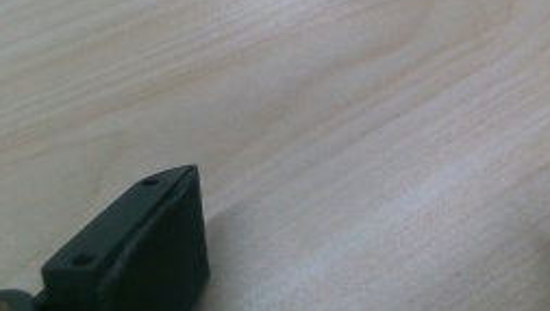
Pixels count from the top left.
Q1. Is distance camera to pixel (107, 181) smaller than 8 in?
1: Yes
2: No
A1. 1

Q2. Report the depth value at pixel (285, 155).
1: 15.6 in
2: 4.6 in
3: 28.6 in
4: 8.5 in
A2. 2

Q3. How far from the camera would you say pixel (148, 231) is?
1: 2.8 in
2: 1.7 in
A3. 1

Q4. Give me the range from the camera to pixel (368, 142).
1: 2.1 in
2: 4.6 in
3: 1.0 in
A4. 2

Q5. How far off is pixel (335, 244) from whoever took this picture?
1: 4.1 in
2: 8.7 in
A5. 1

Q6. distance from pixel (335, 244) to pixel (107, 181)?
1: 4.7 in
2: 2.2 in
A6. 2

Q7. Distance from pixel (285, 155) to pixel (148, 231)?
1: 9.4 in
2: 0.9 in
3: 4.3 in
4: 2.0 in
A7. 4

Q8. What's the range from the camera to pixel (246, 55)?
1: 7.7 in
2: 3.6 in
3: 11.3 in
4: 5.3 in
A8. 4

